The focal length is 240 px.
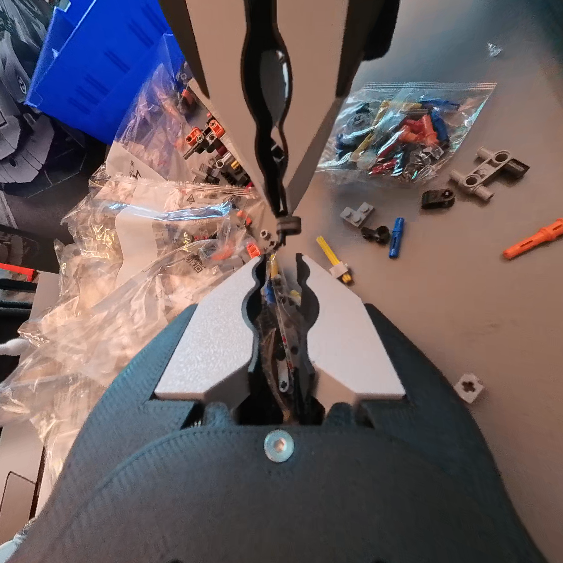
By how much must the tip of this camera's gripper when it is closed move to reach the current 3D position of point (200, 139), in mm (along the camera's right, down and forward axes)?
(-70, -108, 53)

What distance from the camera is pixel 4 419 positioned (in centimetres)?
19.5

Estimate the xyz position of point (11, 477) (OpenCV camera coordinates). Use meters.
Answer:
(-0.363, 0.263, 0.317)

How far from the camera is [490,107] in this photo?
133mm

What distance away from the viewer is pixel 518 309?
0.359 ft

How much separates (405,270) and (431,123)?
9.1 cm

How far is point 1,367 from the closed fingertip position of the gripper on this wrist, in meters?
1.261

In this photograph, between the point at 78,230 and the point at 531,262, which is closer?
the point at 531,262

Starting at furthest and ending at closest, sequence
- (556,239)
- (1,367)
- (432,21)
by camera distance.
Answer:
(1,367)
(432,21)
(556,239)

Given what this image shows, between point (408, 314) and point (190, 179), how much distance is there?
0.797ft

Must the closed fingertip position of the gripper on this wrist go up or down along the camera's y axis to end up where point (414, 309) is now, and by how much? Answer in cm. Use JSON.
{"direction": "down", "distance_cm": 3.1}

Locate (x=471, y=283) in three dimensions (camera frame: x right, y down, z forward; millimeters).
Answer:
(97, 1, 120)

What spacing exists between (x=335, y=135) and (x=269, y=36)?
86mm

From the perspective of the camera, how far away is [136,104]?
281 mm

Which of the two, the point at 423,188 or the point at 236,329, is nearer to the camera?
the point at 236,329

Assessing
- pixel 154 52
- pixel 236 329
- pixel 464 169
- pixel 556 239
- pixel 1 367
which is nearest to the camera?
pixel 236 329

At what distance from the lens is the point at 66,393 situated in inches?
9.15

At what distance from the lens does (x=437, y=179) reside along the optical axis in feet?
0.455

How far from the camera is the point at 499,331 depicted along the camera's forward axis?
11.1 cm

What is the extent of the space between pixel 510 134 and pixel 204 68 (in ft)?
0.515

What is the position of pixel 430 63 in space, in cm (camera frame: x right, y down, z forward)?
(9.9, -14.4, 15.6)

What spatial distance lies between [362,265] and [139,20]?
34.1cm

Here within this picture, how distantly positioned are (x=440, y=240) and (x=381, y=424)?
0.115 metres

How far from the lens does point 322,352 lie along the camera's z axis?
0.243 ft

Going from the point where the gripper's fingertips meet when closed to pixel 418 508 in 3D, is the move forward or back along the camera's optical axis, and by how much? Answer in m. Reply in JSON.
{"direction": "back", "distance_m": 0.111}

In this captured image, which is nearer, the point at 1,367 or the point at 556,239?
the point at 556,239

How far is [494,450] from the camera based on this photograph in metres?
0.103
